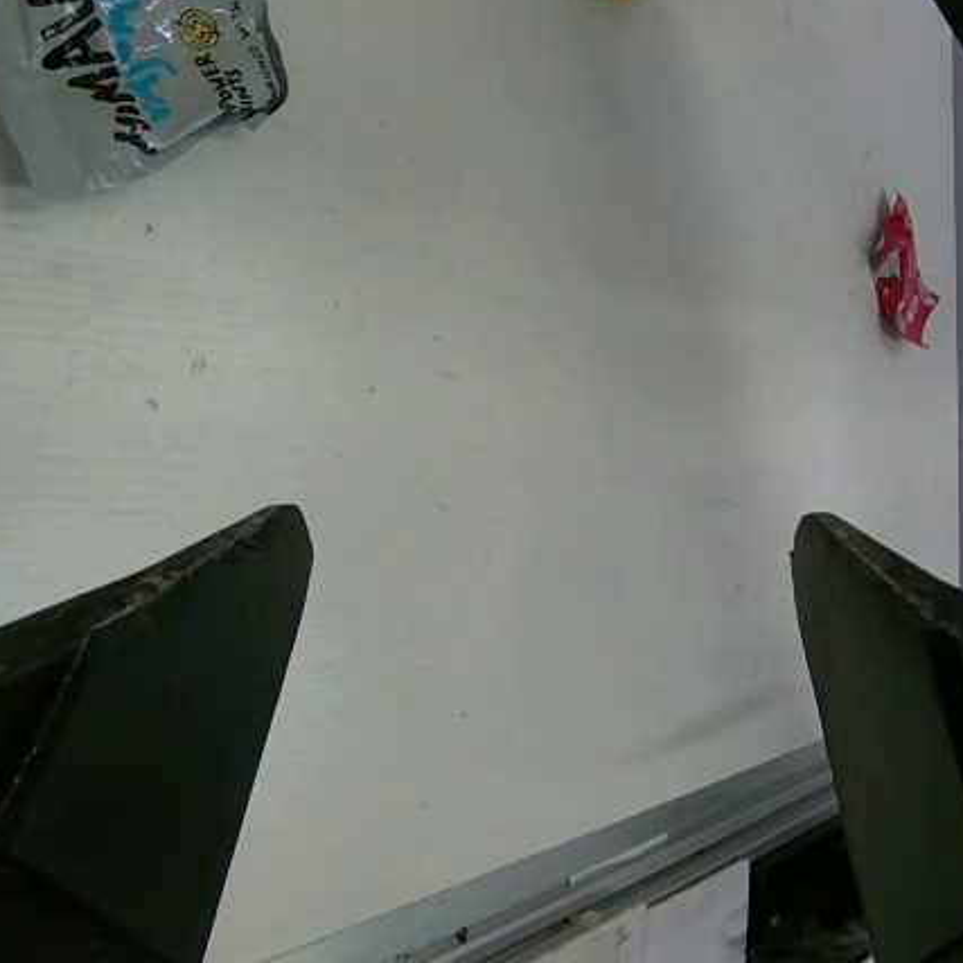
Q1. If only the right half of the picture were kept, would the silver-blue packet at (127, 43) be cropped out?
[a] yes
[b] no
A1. a

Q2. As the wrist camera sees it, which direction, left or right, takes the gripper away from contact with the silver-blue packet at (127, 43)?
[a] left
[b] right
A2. b

